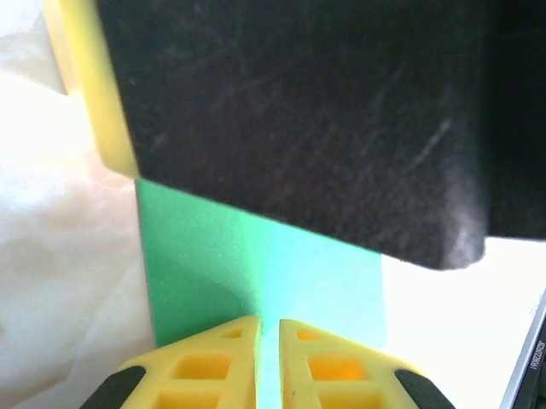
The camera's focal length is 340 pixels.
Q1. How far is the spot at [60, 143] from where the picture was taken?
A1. around 2.3in

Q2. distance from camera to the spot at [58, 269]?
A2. around 2.4in

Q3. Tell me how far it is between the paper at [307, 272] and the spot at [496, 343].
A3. around 9.9in

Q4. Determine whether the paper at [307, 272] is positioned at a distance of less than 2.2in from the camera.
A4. no

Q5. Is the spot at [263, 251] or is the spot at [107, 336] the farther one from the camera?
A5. the spot at [263, 251]

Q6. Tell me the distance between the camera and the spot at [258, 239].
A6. around 3.7in

